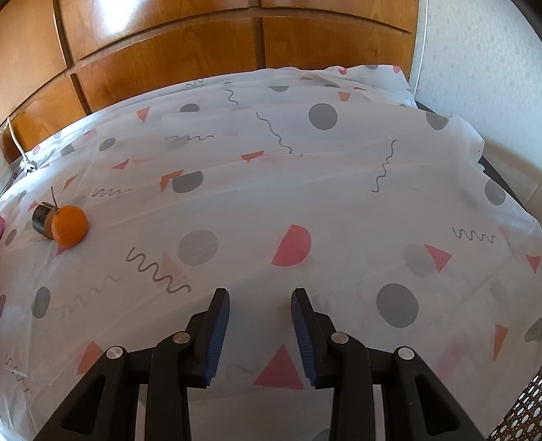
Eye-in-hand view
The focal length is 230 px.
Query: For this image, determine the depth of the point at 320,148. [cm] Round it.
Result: 22
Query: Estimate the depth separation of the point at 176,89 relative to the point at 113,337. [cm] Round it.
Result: 25
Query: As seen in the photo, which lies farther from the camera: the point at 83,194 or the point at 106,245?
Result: point at 83,194
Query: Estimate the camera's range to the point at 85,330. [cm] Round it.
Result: 10
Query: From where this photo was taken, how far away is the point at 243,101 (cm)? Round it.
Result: 28
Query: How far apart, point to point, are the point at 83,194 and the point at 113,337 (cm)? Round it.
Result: 19
